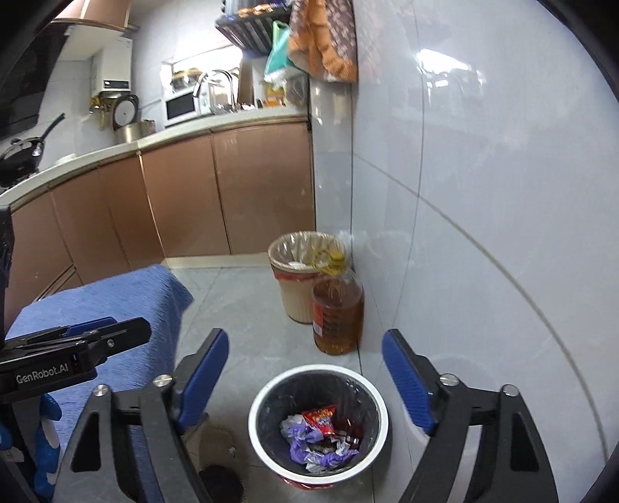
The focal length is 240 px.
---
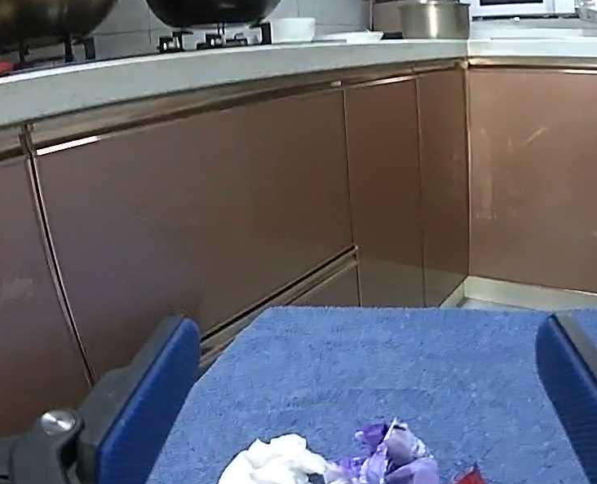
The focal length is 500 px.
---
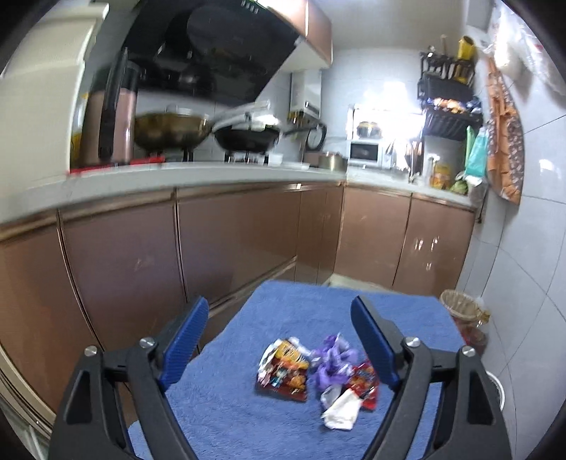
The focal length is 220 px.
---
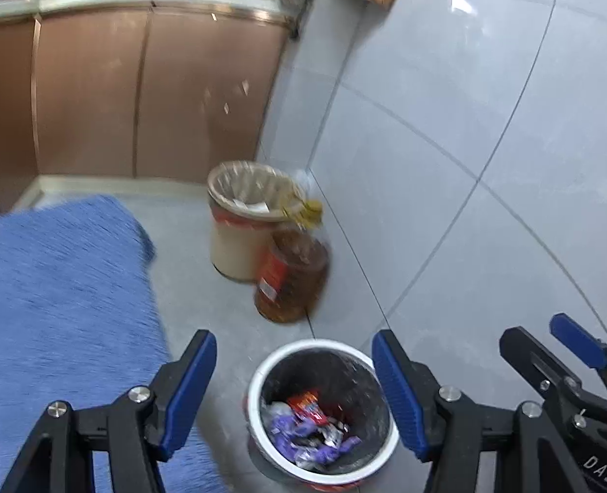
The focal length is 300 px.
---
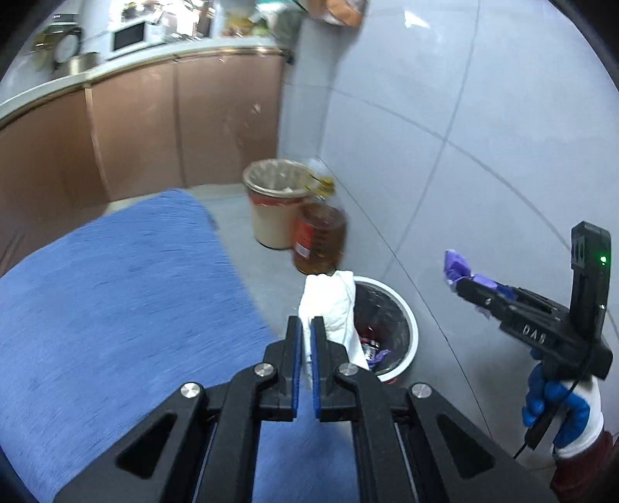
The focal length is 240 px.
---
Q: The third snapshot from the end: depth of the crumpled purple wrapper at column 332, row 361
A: About 12.5 inches.
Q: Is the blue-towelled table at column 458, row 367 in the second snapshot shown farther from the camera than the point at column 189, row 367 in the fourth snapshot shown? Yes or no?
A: Yes.
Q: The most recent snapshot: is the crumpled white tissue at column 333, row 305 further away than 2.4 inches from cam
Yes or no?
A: Yes.
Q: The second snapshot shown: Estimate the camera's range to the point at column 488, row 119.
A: About 50.8 inches.
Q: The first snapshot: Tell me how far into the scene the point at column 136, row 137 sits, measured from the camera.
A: About 37.1 inches.
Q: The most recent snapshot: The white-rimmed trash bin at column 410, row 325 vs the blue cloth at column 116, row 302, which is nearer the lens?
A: The blue cloth.
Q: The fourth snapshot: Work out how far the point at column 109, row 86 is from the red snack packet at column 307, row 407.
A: About 43.0 inches.
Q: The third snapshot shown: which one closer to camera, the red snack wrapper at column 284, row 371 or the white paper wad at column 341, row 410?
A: The white paper wad.
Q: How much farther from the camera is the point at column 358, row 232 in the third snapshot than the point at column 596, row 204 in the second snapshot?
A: 8.7 inches.
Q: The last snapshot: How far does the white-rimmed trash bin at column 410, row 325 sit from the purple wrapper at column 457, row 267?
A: About 12.2 inches.
